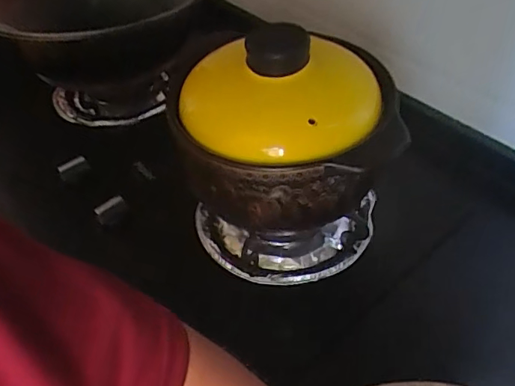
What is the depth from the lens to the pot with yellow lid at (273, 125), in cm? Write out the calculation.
Edge pixels: (170, 126), (406, 126)
True span across the line of sight ≈ 24.0 cm
Span in the image = 406 - 170 = 236 px
Focal length ≈ 500 px
Distance = focal length × true span / span in the image = 500 × 24.0 / 236 = 50.8 cm
